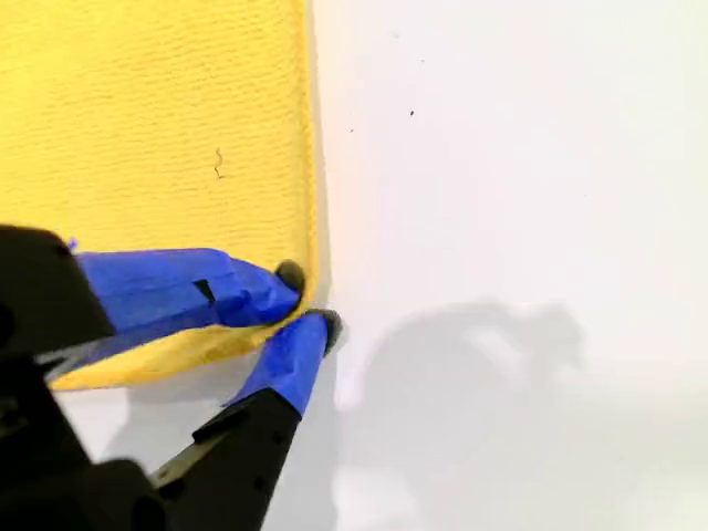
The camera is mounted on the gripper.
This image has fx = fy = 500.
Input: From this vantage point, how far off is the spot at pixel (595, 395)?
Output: Its depth is about 14 centimetres.
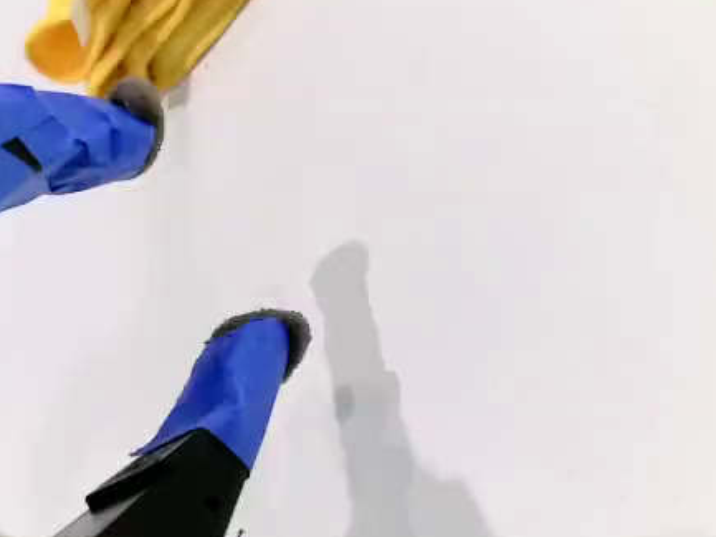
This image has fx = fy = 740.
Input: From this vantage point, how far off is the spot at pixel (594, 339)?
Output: Its depth is about 15 centimetres.
